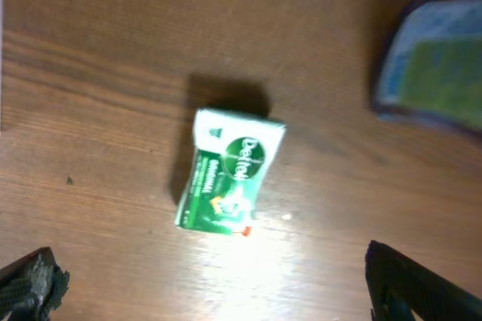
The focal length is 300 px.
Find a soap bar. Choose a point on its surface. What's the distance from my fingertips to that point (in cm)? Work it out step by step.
Where the fingertips would meet: at (198, 264), depth ≈ 9.5 cm
Soap bar: at (237, 138), depth ≈ 18.5 cm
Forward = object depth − fingertip depth = 18.5 − 9.5 = 9.0 cm
Right of the fingertips ≈ 2.4 cm
Down from the fingertips ≈ -4.5 cm
Total distance = √(forward² + right² + down²) = √(9.0² + 2.4² + (-4.5)²) = 10.3 cm
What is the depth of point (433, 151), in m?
0.235
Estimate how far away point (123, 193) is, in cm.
22.4
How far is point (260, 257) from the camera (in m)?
0.255
